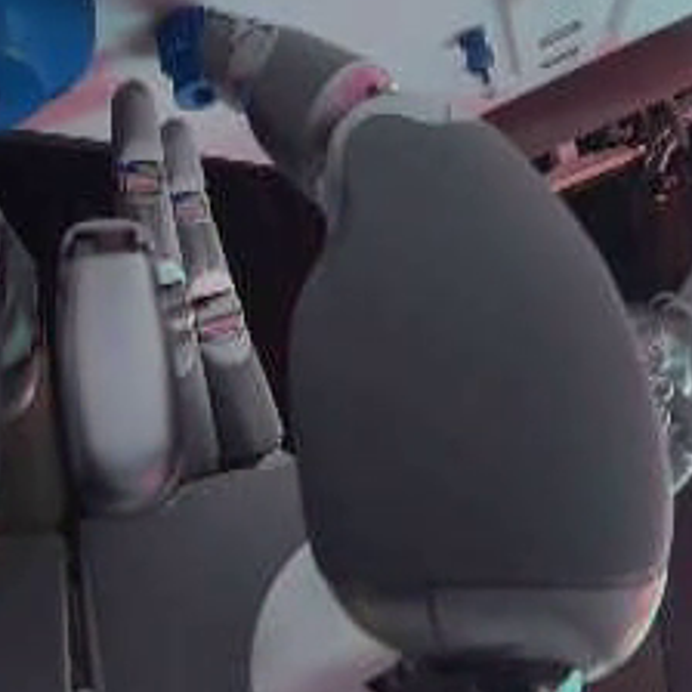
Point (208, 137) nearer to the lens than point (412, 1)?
no
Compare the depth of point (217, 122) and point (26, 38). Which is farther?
point (217, 122)
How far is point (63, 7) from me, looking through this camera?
64 millimetres
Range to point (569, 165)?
1415 millimetres
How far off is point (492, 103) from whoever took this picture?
284 millimetres
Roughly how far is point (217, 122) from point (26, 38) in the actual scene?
116 millimetres
